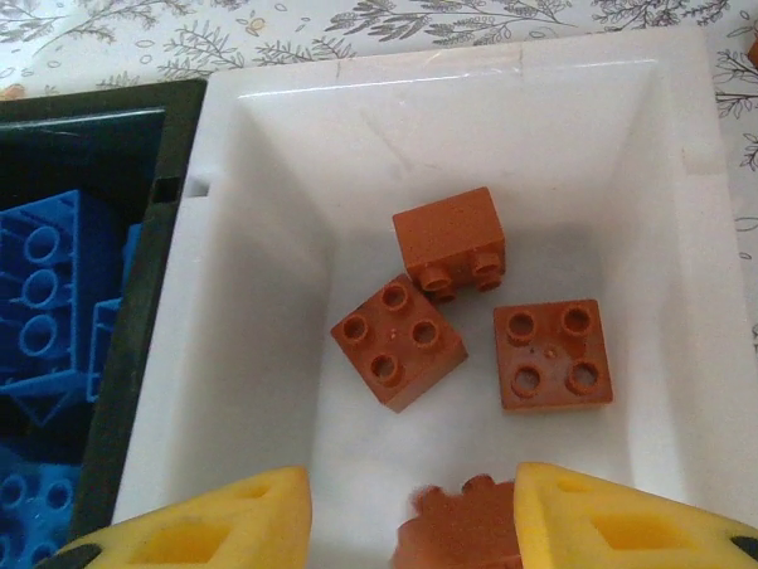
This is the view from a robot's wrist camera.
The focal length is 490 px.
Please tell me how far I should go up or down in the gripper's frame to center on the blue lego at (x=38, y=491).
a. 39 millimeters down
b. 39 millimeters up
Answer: a.
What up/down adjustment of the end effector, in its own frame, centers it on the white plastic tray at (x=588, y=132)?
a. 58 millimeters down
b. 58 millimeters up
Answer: b.
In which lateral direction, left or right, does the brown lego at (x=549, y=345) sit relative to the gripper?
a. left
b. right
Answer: b.
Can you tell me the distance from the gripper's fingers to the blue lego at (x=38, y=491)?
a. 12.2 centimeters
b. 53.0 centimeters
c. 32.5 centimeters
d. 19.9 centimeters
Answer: a.
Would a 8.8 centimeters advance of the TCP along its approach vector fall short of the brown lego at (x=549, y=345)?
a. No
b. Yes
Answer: a.
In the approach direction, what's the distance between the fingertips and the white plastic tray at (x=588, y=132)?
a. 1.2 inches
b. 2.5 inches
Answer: b.
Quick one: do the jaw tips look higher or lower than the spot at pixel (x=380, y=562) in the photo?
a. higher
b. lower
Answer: a.
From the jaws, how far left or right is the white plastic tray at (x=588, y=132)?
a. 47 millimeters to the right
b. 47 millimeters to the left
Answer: a.
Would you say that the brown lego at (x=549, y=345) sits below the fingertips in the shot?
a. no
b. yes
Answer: a.
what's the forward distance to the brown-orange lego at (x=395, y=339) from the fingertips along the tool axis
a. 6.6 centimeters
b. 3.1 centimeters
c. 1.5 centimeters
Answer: a.
